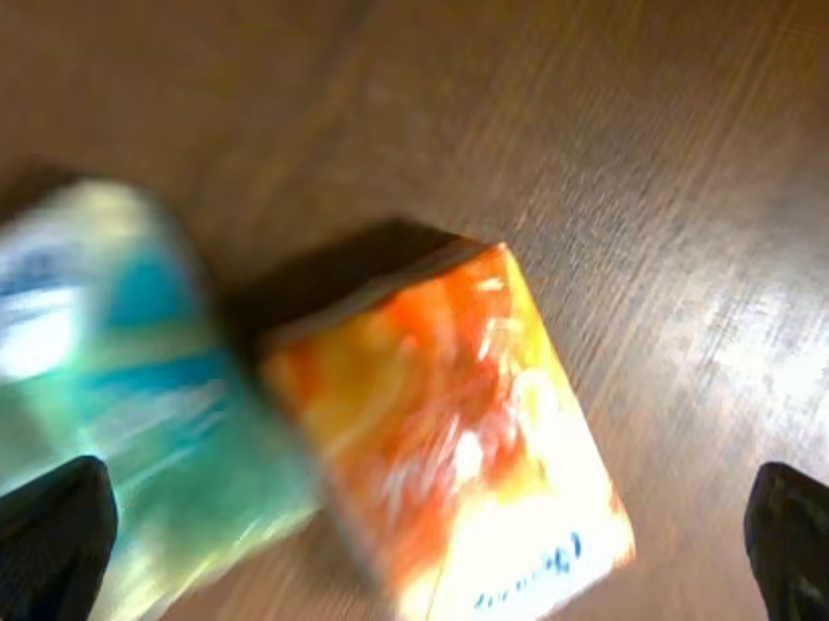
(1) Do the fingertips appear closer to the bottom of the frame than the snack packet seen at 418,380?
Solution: Yes.
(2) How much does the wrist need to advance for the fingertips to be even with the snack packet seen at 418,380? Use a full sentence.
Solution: For the fingertips to be even with the snack packet seen at 418,380, the arm must advance 1.2 inches.
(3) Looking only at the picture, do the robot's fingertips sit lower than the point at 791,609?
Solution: No.
